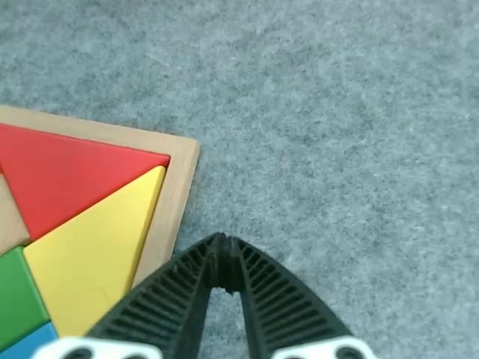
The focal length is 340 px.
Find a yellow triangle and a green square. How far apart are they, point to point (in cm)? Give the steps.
Yellow triangle: pixel (82, 263), depth ≈ 13.9 cm
Green square: pixel (24, 313), depth ≈ 13.5 cm
Offset across the image ≈ 2.9 cm
Depth offset = 13.9 - 13.5 = 0.4 cm
Straight-line distance = √(offset across the image² + depth offset²) = √(2.9² + 0.4²) = 2.9 cm
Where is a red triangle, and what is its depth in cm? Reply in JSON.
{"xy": [58, 175], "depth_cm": 15.1}
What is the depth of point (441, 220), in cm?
14.1
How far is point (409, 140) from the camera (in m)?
0.152
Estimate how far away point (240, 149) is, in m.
0.157
